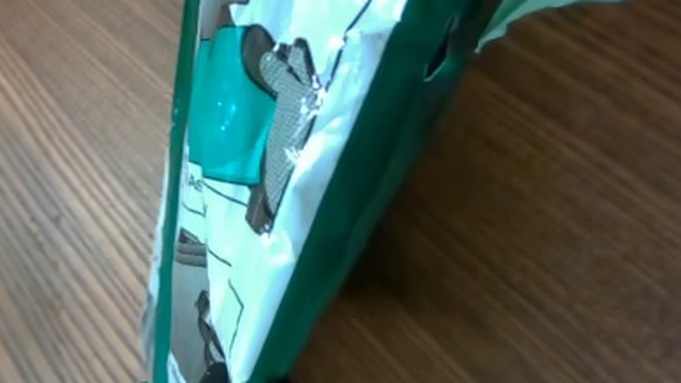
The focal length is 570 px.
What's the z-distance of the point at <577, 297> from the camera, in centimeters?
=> around 15.2 centimeters
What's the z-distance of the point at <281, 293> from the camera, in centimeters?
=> around 7.0 centimeters
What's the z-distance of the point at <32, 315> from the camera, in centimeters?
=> around 24.9 centimeters
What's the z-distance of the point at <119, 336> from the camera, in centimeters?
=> around 22.3 centimeters
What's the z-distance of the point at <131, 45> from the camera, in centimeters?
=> around 21.9 centimeters
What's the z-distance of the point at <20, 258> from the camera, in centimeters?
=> around 25.3 centimeters
